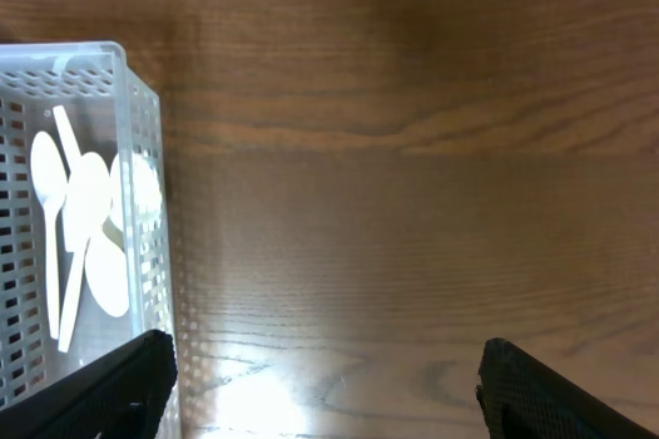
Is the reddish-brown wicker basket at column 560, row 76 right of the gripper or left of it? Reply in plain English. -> I can't find the reddish-brown wicker basket in this picture.
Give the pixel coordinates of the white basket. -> column 3, row 245
